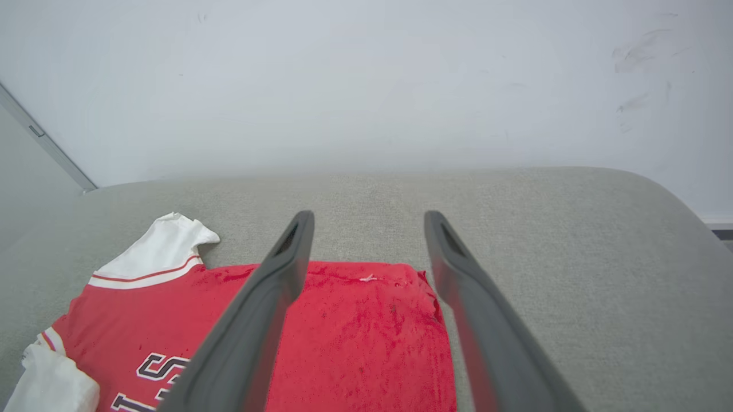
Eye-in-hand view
Q1. i need the depth for the surface at [647, 199]
Report lengths in mm. Leave out the unit.
A1. 343

Q2. What's the depth of the surface at [513, 345] in this frame (mm)? Leave out the unit.
A2. 61

Q3. Estimate the camera's range to the surface at [622, 15]. Report lengths in mm. Leave out the unit.
A3. 399

